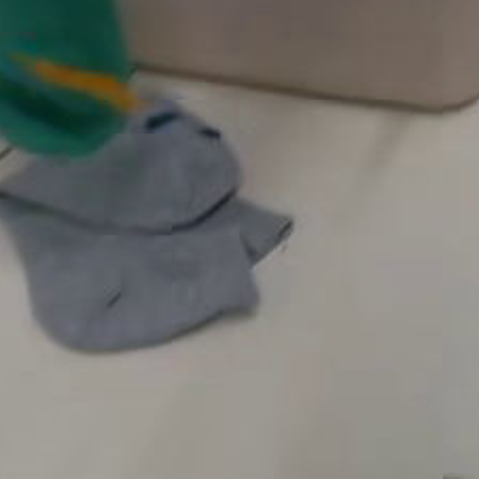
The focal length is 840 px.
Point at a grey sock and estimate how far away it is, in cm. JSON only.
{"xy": [136, 236], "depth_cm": 30.2}
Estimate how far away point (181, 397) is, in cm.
25.7
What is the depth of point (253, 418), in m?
0.25
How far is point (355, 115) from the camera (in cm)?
36.8
